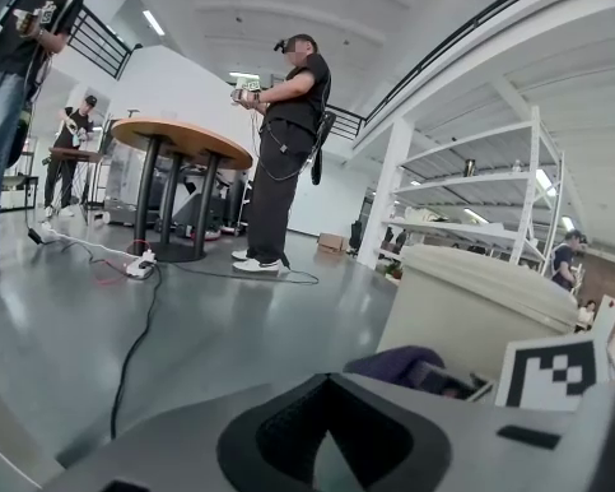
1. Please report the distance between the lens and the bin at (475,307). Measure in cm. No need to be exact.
17 centimetres
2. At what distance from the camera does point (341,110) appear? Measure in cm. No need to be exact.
468 centimetres
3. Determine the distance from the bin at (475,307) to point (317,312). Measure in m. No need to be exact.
0.76 metres
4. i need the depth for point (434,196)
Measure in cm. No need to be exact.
206 centimetres
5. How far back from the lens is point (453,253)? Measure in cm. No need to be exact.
22 centimetres
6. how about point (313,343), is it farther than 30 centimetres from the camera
Yes
